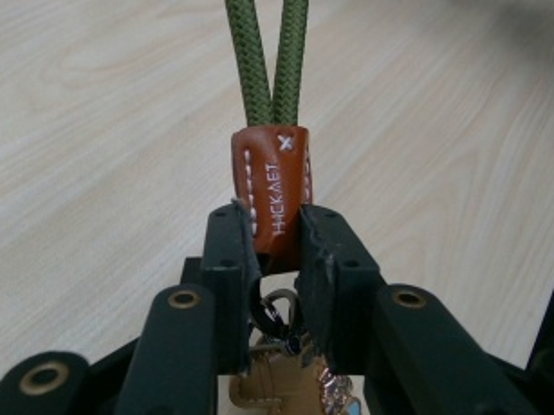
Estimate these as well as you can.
Operator: How much distance separates the camera from pixel (181, 94) in cm?
Robot: Looks like 20.7 cm.
Operator: How far into the scene is pixel (65, 302), counting from the camera in cm?
Robot: Estimated at 14.0 cm.
Operator: Where along the depth axis is pixel (536, 278), counting from the camera in cm?
Robot: It's about 19.8 cm away.
Operator: What's the depth to pixel (29, 53) in cm?
Robot: Roughly 19.8 cm from the viewpoint.
Operator: the depth at pixel (116, 129) in cm?
Robot: Roughly 18.6 cm from the viewpoint.
Operator: Depth-wise, which is further back, pixel (410, 334) or pixel (430, 163)?
Robot: pixel (430, 163)
